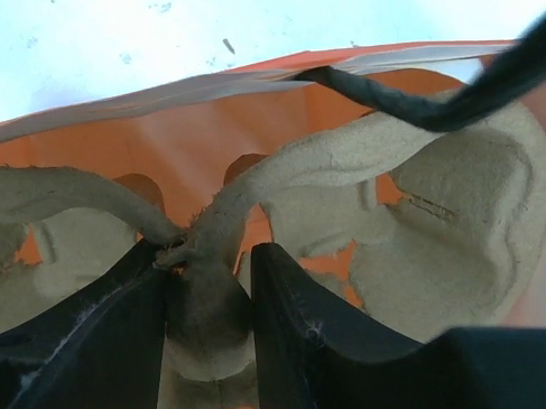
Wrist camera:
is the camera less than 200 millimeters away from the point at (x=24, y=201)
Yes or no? yes
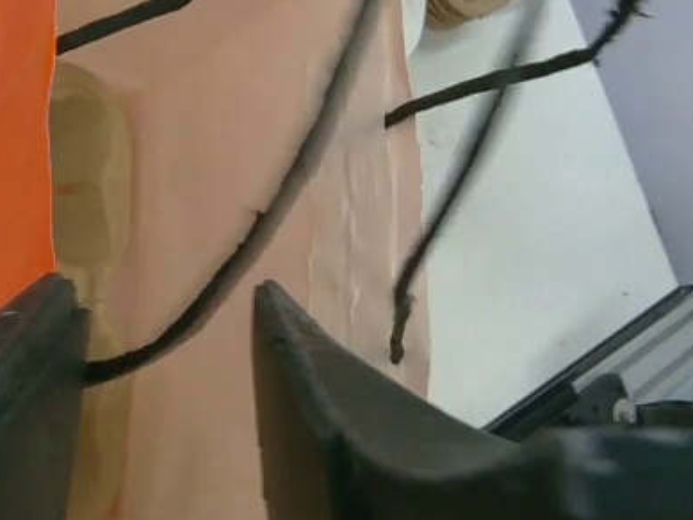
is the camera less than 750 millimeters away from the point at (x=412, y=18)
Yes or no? yes
